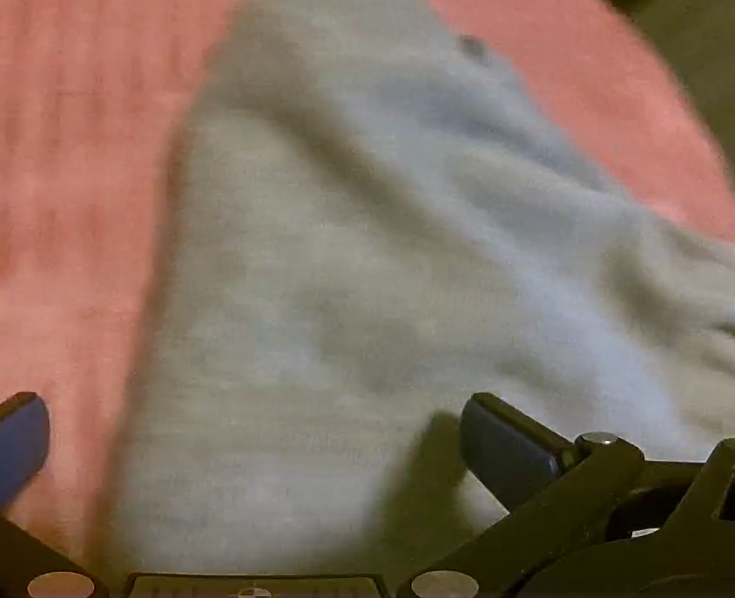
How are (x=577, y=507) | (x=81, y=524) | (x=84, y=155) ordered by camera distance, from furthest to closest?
(x=84, y=155), (x=81, y=524), (x=577, y=507)

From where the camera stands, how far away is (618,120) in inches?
17.46

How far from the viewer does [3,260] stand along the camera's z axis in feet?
0.495

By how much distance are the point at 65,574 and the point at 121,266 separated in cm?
12.2

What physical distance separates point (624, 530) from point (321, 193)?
4.67 inches

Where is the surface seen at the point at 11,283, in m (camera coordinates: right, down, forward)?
(-0.091, -0.003, 0.151)

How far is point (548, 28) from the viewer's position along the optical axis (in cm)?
43.5

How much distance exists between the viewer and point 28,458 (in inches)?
4.38

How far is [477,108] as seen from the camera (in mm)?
209

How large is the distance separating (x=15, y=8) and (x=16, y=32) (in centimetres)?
1.1

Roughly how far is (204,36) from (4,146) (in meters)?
0.088

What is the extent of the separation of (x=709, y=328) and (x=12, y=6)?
300 millimetres

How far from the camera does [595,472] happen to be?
0.300 feet

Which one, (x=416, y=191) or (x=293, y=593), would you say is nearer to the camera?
(x=293, y=593)

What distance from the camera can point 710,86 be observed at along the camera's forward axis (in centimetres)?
124.9

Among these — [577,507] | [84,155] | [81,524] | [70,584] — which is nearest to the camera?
[70,584]

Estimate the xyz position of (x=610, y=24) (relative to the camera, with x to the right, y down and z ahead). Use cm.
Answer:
(24.3, -25.3, 55.8)

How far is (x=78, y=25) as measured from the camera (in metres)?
0.188

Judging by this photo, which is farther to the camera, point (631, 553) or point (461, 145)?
point (461, 145)

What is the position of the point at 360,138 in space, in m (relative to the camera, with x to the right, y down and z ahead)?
(-0.001, -0.045, 0.178)

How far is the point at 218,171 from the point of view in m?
0.171

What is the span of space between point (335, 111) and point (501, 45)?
0.229m
